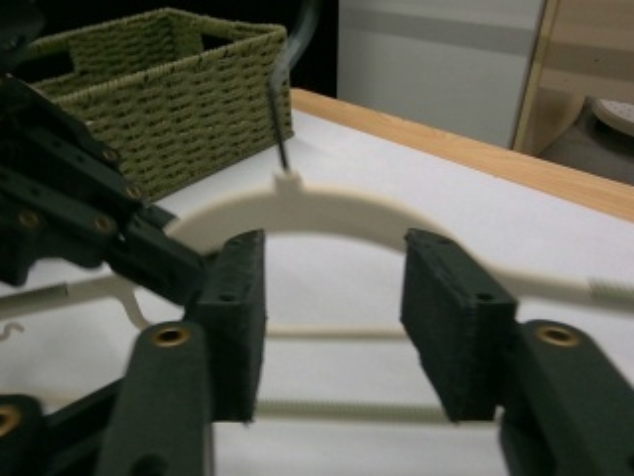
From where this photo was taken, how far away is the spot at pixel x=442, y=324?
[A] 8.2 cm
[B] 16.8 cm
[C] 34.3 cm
[A] 8.2 cm
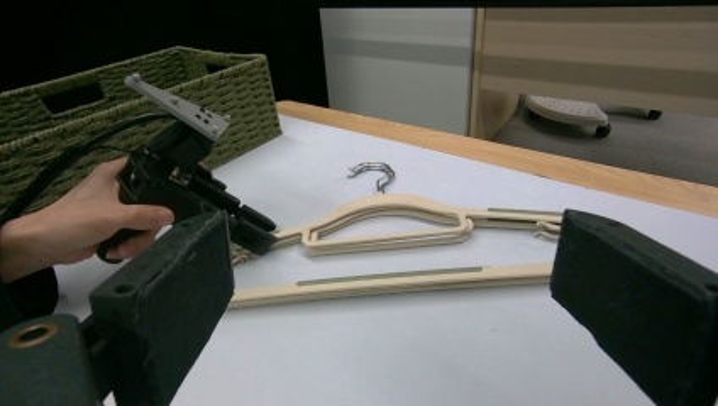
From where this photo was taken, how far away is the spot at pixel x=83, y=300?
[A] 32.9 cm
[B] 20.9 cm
[A] 32.9 cm
